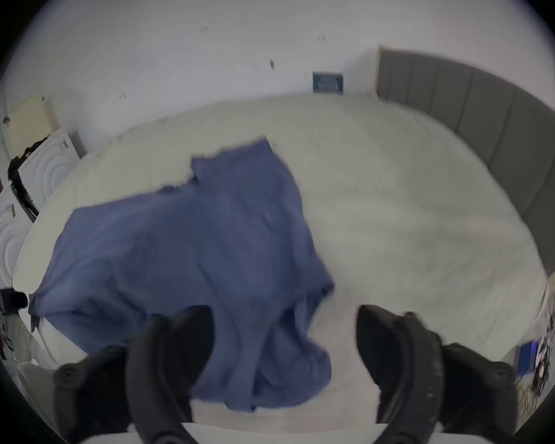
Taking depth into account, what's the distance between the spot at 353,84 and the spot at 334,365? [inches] About 48.3 inches.
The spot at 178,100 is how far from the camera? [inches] The camera is 33.1 inches from the spot at 178,100.
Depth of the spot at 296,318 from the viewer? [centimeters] 15.3 centimeters, roughly.
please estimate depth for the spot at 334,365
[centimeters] Maybe 13.1 centimeters.
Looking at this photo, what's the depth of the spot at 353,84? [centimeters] The depth is 82.4 centimeters.
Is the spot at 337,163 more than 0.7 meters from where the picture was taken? Nope.
